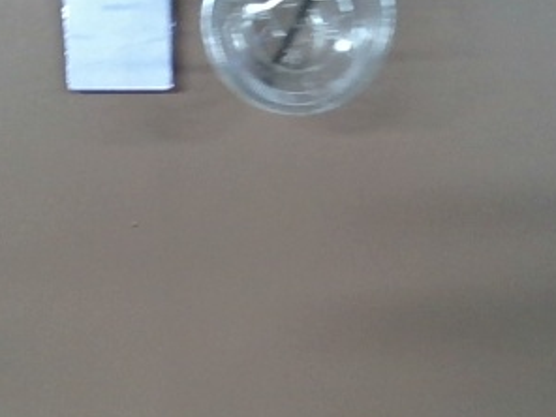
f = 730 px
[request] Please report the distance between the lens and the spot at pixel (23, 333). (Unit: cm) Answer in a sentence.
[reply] The spot at pixel (23, 333) sits about 56.4 centimeters away.
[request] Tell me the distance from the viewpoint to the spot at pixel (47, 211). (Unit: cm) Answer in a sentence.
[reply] It's roughly 54.6 centimeters from the lens.
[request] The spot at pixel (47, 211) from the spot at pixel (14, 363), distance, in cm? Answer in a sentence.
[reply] My estimate is 13.0 centimeters.
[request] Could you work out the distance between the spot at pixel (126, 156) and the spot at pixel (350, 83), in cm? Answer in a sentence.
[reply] It's about 21.1 centimeters.
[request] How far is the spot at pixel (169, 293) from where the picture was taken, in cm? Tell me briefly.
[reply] About 56.4 centimeters from the camera.
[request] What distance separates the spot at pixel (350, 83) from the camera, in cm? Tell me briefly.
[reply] Somewhere near 39.8 centimeters.
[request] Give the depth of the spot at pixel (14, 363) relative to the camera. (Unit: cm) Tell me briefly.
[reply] 56.9 centimeters or so.
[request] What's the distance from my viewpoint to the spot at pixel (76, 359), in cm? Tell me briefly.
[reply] 57.1 centimeters.
